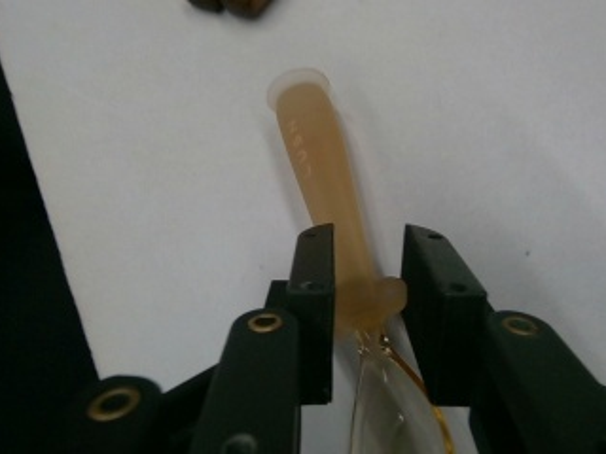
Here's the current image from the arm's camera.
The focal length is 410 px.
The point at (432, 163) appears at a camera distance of 13.0 centimeters.
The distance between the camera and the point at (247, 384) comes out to 5.6 centimeters.
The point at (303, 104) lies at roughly 14.1 centimeters from the camera.
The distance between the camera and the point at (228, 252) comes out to 12.4 centimeters.
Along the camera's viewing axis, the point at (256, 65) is 15.3 centimeters out.
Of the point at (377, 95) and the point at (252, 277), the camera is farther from the point at (377, 95).
